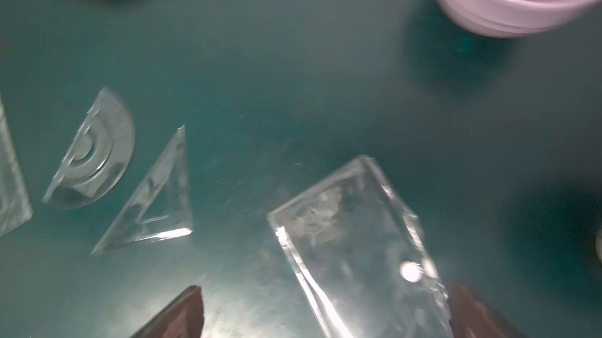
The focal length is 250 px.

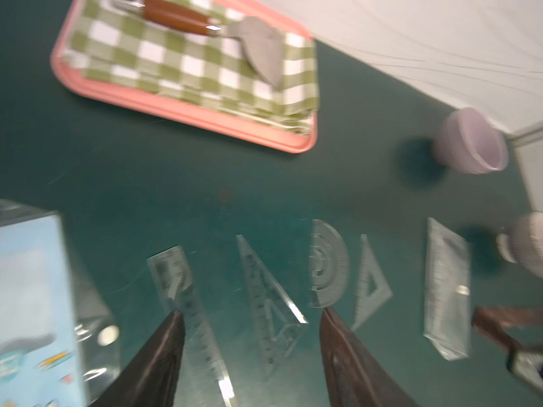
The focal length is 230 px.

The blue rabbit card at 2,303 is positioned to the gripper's left.
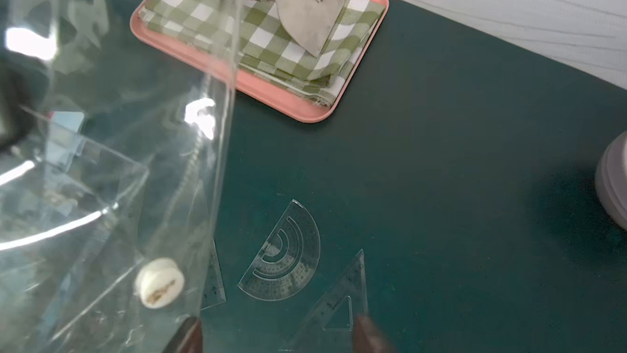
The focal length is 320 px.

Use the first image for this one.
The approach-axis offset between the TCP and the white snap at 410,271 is 6.9 centimeters.
